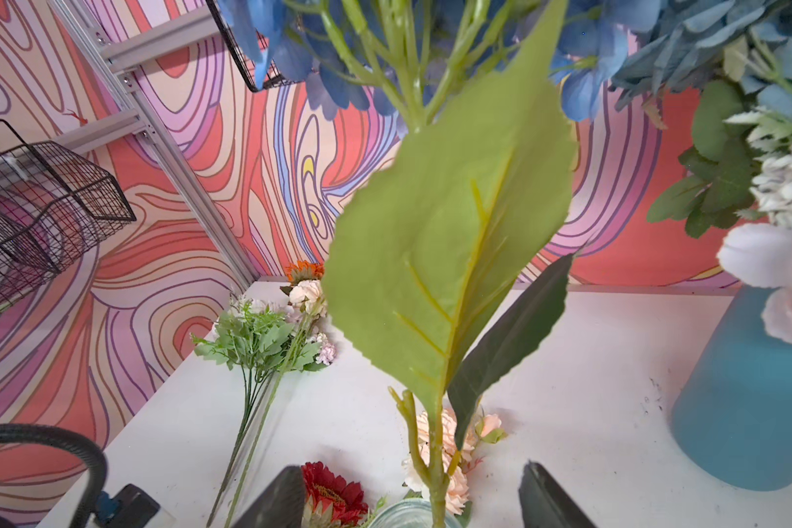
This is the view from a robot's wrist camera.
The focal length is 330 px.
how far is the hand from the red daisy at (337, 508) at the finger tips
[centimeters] 30.6 cm.
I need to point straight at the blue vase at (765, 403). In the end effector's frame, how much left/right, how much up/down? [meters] The gripper should go 0.271 m to the right and 0.094 m down.
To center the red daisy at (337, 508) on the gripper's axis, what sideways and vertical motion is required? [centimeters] The alignment correction needed for the red daisy at (337, 508) in the end effector's frame is 7.4 cm to the left and 25.5 cm down.
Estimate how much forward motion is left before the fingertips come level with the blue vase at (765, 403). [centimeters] Close to 12.3 cm.
